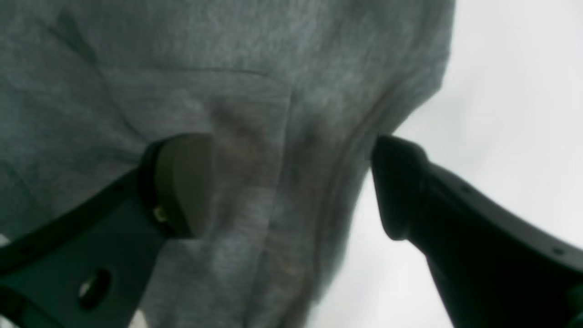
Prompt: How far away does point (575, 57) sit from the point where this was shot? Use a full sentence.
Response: Looking through the camera, point (575, 57) is about 178 millimeters away.

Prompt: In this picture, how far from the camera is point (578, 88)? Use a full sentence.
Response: In this image, the depth of point (578, 88) is roughly 180 millimeters.

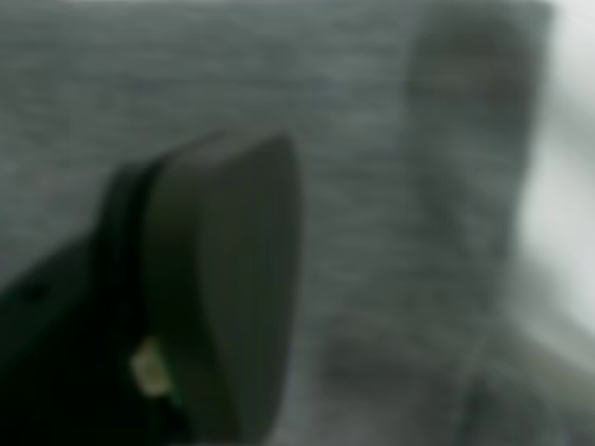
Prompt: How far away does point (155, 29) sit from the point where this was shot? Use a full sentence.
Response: Looking through the camera, point (155, 29) is about 189 millimeters away.

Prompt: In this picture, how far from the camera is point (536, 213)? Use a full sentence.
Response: In this image, the depth of point (536, 213) is roughly 154 millimeters.

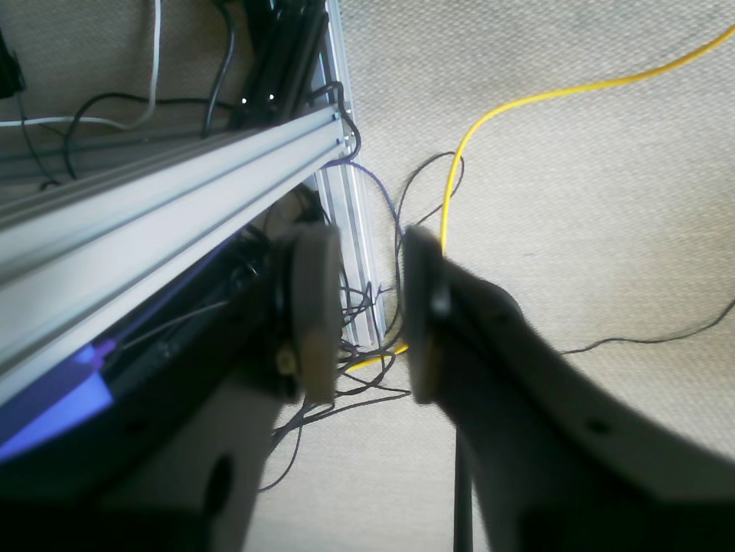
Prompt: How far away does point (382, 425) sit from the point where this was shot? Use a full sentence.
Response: Looking through the camera, point (382, 425) is about 995 millimeters away.

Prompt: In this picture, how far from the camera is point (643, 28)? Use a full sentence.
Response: In this image, the depth of point (643, 28) is roughly 548 millimeters.

